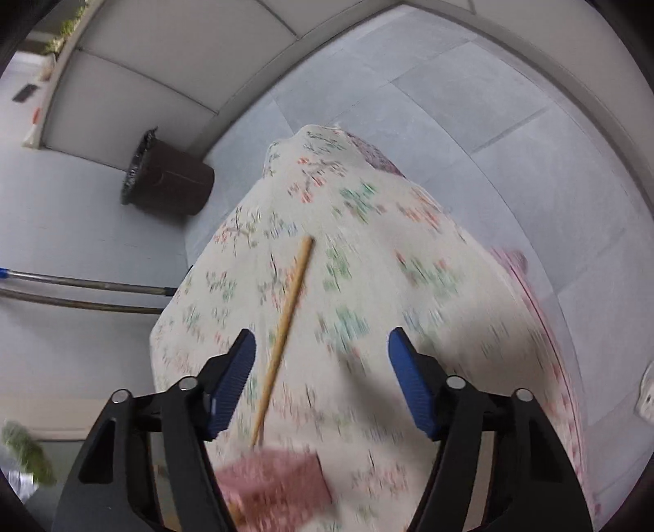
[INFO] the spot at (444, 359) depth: 14.5 centimetres
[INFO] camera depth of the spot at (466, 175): 38.8 centimetres
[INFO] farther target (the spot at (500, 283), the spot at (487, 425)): the spot at (500, 283)
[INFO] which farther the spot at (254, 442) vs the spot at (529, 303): the spot at (254, 442)
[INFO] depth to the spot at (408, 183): 20.7 centimetres
